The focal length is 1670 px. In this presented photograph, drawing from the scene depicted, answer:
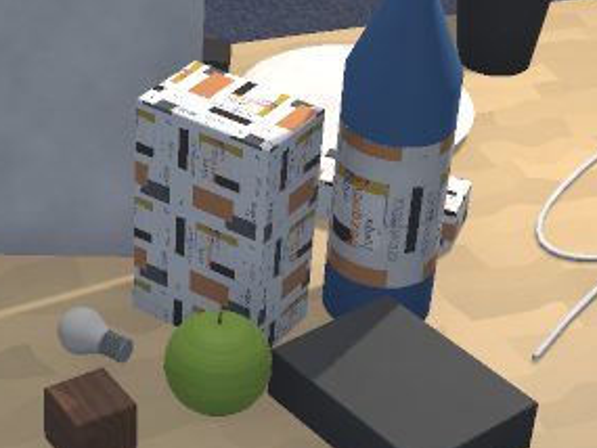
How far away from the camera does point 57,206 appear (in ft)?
3.835

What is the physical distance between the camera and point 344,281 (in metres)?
1.130

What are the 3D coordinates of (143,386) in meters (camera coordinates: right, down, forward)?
(-0.101, 0.106, 1.080)

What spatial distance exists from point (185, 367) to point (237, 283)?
0.264 ft

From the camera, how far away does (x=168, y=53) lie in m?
1.107

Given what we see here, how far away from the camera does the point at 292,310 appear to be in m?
1.128

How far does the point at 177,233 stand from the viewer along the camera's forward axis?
109.1 centimetres

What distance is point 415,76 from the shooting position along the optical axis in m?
1.036

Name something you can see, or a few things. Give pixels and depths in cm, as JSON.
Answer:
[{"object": "cube", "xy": [91, 421], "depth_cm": 98.5}, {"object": "box", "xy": [401, 402], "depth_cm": 102.5}, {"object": "bulb", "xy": [93, 336], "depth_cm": 108.1}]

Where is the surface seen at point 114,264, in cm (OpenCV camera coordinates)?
(-13.2, 2.9, 118.9)

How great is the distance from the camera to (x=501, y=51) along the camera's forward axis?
4.722 ft

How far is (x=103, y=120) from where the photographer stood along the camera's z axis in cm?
113.2
